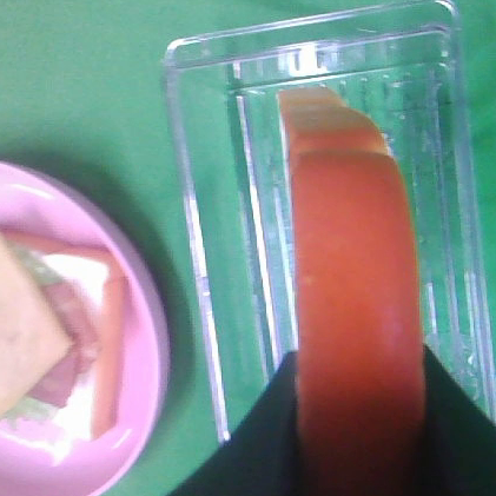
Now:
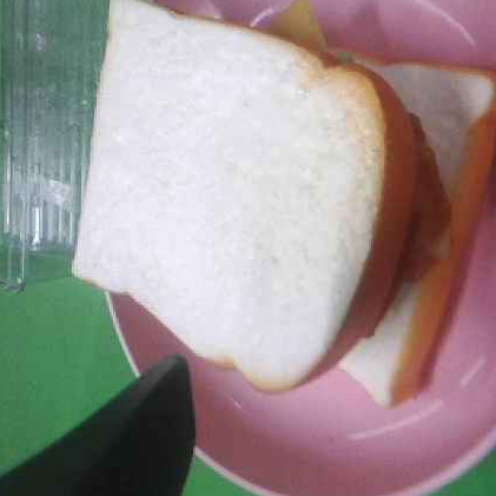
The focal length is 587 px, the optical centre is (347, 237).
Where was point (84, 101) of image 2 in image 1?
out of view
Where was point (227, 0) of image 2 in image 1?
out of view
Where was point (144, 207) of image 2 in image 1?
out of view
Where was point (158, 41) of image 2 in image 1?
out of view
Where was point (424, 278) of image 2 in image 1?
[90, 370]
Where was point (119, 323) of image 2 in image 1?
out of view
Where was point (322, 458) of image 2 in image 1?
[51, 483]
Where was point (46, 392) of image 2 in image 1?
out of view
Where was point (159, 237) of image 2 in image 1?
out of view
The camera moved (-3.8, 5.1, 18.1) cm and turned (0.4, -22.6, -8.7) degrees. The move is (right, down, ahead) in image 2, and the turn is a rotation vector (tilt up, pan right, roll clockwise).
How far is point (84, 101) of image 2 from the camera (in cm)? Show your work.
In image 1: out of view, so can't triangulate
Estimated depth: about 32.1 cm
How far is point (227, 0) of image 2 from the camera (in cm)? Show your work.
In image 1: out of view, so can't triangulate
Estimated depth: about 23.3 cm
